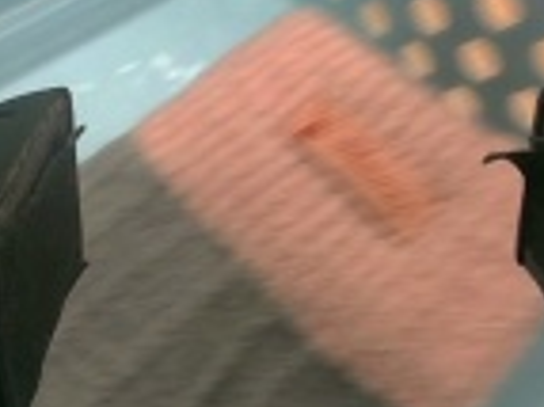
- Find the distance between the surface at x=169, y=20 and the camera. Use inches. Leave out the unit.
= 8.7
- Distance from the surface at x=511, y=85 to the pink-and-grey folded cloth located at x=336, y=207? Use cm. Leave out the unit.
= 4.7
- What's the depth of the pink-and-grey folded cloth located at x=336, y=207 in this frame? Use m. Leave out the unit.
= 0.188
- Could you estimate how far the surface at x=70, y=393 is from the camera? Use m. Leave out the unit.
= 0.172
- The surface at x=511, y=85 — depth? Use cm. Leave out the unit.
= 16.4
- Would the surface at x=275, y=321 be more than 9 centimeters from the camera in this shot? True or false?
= True
